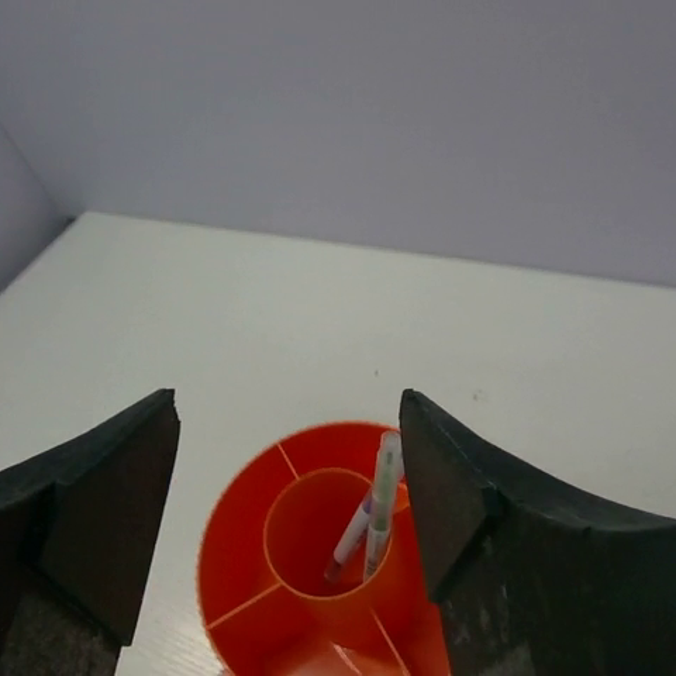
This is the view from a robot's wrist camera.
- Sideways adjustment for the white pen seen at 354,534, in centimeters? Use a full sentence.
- The lateral move that lines the hand up with the white pen seen at 354,534 is 2.8 centimeters to the right.
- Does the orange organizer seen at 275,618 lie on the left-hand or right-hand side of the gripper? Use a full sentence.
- With the gripper as reference, the orange organizer seen at 275,618 sits to the left.
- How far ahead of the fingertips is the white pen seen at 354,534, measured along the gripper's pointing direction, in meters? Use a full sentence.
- Only counting the approach direction, the white pen seen at 354,534 is forward of the fingertip plane by 0.015 meters.
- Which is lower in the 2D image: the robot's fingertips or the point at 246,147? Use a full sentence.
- The robot's fingertips are lower in the 2D image.
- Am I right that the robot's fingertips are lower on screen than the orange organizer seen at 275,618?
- No.
